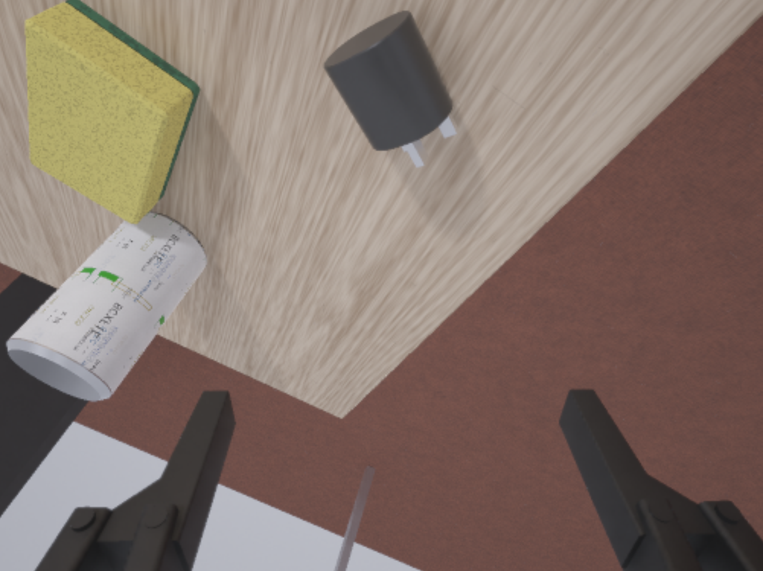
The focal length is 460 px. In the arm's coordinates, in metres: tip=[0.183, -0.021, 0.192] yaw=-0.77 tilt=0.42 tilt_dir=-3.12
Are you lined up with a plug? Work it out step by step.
Plug: pixel (392, 86)
Spot straight below the gripper: (473, 144)
Error right in the image ≈ -0.033 m
Error up in the image ≈ 0.042 m
Image right, in the arm's axes = (cos(yaw), sin(yaw)) = (cos(-0.77), sin(-0.77)) = (0.718, -0.696)
Image up, in the arm's axes = (-sin(yaw), cos(yaw)) = (0.696, 0.718)
Move = error right * image right + error up * image up = -0.033 * (0.718, -0.696) + 0.042 * (0.696, 0.718) = (0.006, 0.053) m
Goal = tip + move = (0.183, -0.021) + (0.006, 0.053) = (0.189, 0.032) m
Length of the move = sqrt(0.006^2 + 0.053^2) = 0.053 m
Lined up (within 0.02 m)? 0.053 >= 0.02, so no
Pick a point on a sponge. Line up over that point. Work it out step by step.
Sponge: pixel (104, 108)
Spot straight below the gripper: (473, 144)
Error right in the image ≈ -0.183 m
Error up in the image ≈ 0.002 m
Image right, in the arm's axes = (cos(yaw), sin(yaw)) = (cos(-0.77), sin(-0.77)) = (0.718, -0.696)
Image up, in the arm's axes = (-sin(yaw), cos(yaw)) = (0.696, 0.718)
Move = error right * image right + error up * image up = -0.183 * (0.718, -0.696) + 0.002 * (0.696, 0.718) = (-0.130, 0.129) m
Goal = tip + move = (0.183, -0.021) + (-0.130, 0.129) = (0.053, 0.108) m
Length of the move = sqrt((-0.130)^2 + 0.129^2) = 0.183 m
Lined up before moving (within 0.02 m)? 0.183 >= 0.02, so no
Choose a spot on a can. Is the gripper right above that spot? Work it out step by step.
Can: pixel (110, 308)
Spot straight below the gripper: (473, 144)
Error right in the image ≈ -0.195 m
Error up in the image ≈ -0.109 m
Image right, in the arm's axes = (cos(yaw), sin(yaw)) = (cos(-0.77), sin(-0.77)) = (0.718, -0.696)
Image up, in the arm's axes = (-sin(yaw), cos(yaw)) = (0.696, 0.718)
Move = error right * image right + error up * image up = -0.195 * (0.718, -0.696) + (-0.109) * (0.696, 0.718) = (-0.216, 0.057) m
Goal = tip + move = (0.183, -0.021) + (-0.216, 0.057) = (-0.033, 0.036) m
Length of the move = sqrt((-0.216)^2 + 0.057^2) = 0.223 m
Lined up (within 0.02 m)? 0.223 >= 0.02, so no
